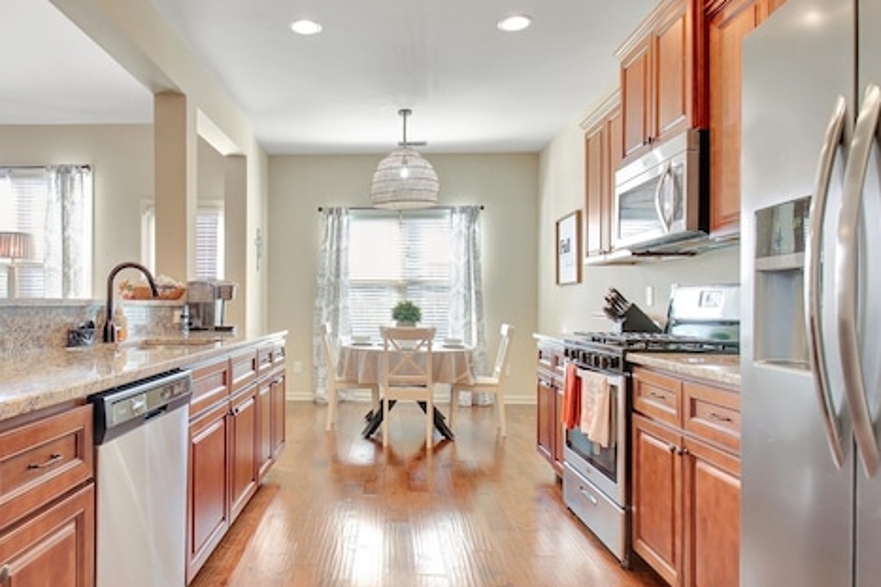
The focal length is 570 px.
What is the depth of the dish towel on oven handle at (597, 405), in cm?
253.3
